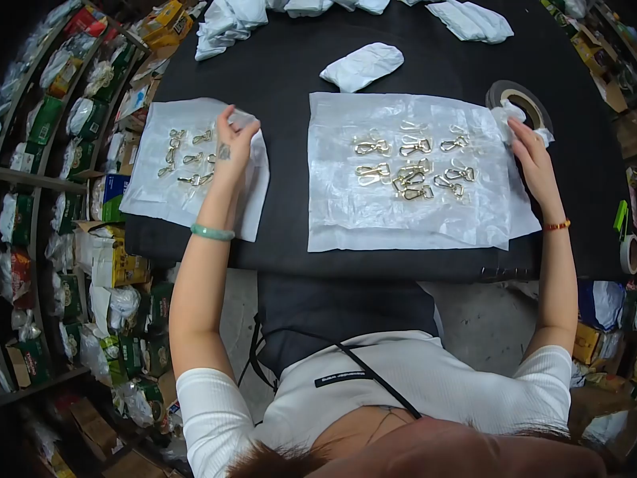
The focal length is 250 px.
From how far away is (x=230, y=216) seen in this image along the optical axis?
0.304m

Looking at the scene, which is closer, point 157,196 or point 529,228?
point 529,228

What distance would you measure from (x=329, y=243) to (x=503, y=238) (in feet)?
0.789

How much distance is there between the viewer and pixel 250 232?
35.5cm

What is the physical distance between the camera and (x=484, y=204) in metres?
0.291

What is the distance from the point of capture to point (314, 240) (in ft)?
1.079

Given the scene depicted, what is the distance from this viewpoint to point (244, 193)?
0.356 meters

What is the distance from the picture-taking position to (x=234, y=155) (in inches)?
10.95

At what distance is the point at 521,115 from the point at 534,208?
0.503 feet

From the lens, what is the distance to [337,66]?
332mm

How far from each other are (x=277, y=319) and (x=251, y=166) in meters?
0.271

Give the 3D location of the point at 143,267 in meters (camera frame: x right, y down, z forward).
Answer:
(-0.831, 0.121, 0.934)

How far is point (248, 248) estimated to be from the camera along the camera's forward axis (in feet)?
1.170

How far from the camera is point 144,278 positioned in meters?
0.946

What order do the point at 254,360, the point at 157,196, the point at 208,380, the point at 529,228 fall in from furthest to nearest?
the point at 254,360, the point at 157,196, the point at 529,228, the point at 208,380

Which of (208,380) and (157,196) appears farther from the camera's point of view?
(157,196)

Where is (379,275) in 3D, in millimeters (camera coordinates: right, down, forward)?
(86, 51, 336)

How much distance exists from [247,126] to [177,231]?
0.219m

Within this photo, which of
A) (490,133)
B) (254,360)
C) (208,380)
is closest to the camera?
(208,380)

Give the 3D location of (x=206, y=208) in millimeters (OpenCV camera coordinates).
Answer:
(-141, -39, 283)

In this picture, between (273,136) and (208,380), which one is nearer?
(208,380)

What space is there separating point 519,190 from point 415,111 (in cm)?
20.4

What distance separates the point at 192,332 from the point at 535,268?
0.513 meters
